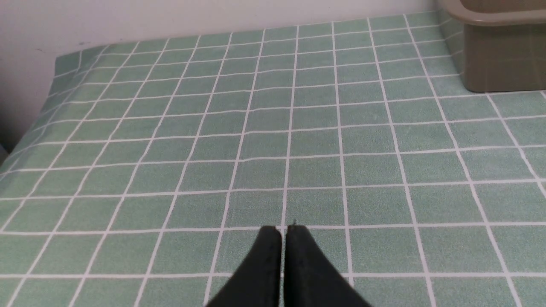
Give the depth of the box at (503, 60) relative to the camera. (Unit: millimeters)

Approx. 340 mm.

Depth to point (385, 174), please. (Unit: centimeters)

Approx. 31.6 cm.

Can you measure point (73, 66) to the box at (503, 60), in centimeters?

Approx. 52.7 cm.

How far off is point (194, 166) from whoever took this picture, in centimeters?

Approx. 35.5 cm.

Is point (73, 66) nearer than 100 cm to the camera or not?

Yes.

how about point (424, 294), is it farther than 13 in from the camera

No.

